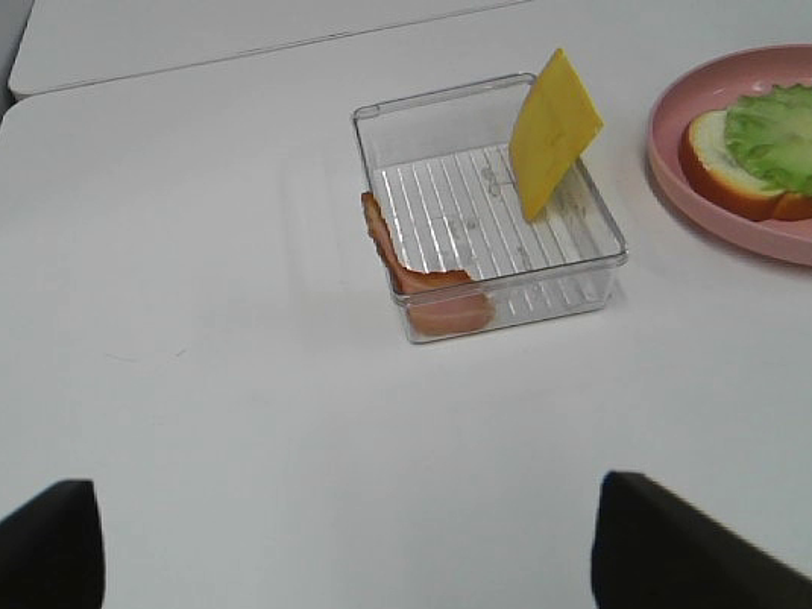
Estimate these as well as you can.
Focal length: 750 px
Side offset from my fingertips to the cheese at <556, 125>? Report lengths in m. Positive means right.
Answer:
+0.140
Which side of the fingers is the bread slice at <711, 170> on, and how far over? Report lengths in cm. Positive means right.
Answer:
+23.5
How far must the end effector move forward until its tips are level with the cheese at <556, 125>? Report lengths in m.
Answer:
0.395
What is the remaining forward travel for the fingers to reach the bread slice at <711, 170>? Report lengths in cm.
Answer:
37.6
